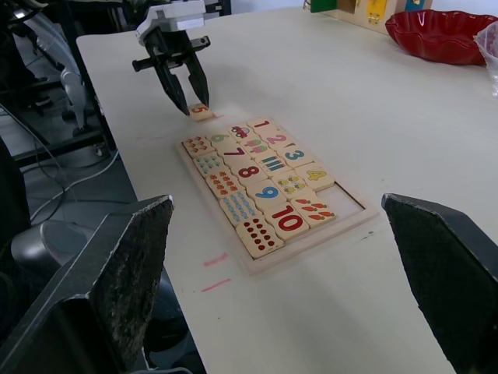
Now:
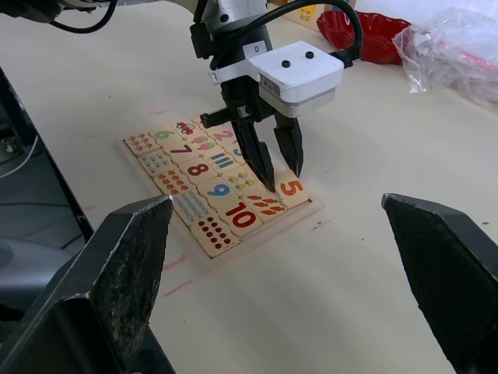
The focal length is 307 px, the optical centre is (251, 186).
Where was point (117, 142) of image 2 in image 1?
[175, 144]
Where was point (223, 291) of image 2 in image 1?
[262, 292]
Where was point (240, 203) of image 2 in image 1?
[288, 206]
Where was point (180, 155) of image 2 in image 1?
[233, 157]
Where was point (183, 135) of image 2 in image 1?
[237, 138]
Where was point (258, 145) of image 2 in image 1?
moved
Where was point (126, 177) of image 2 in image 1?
[181, 176]
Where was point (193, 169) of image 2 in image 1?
[244, 171]
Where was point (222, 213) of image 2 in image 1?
[268, 215]
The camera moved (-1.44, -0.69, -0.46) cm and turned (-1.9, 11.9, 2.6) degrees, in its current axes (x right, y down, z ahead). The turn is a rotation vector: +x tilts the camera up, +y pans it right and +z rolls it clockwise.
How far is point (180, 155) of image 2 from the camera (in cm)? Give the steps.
In image 1: (233, 157)
Lens distortion: small
Corrected for the turn = (233, 157) rotated by (1.9, -11.9, -2.6) degrees = (165, 148)
Shift in x = 165 − 180 = -15 px
Pixels from centre = 165 − 251 = -86 px
Depth = (focal length × move right − pixels from centre × move ahead) ÷ shift = (307 × (-1.44) − (-86) × (-0.46)) ÷ (-15) = (-442.08 − 39.56) ÷ (-15) = -481.64 ÷ (-15) = 32.1 cm
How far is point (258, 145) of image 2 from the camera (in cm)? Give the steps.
In image 1: it moved, so can't triangulate
Estimated depth ≈ 27.1 cm
